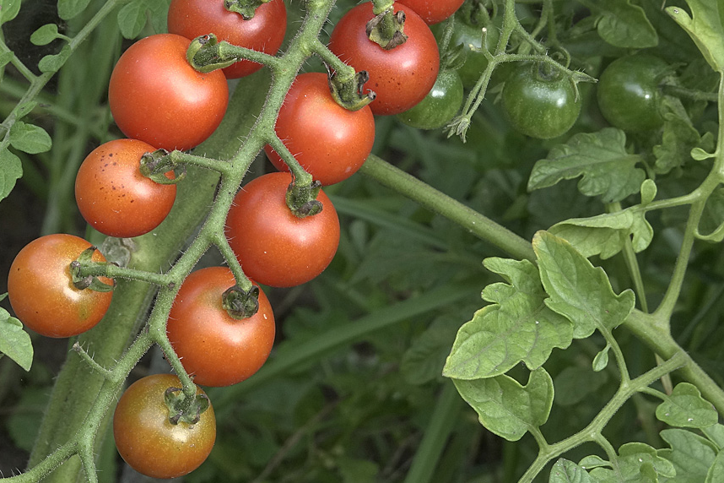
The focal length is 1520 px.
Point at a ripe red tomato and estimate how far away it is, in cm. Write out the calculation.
Location: (218, 331)
Edges: (186, 275), (245, 378)
Apparent size = sqrt((245 - 186)**2 + (378 - 275)**2) = 119 px
True size ~ 2.9 cm
Distance from the camera = focal length * true size / apparent size = 1520 * 2.9 / 119 = 37.0 cm
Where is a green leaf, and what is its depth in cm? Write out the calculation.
Location: (509, 326)
Edges: (462, 378), (542, 284)
Apparent size = sqrt((542 - 462)**2 + (378 - 284)**2) = 123 px
True size ~ 3.2 cm
Distance from the camera = focal length * true size / apparent size = 1520 * 3.2 / 123 = 39.5 cm
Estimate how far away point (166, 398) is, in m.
0.367
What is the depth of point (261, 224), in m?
0.375
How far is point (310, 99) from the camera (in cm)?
38.1
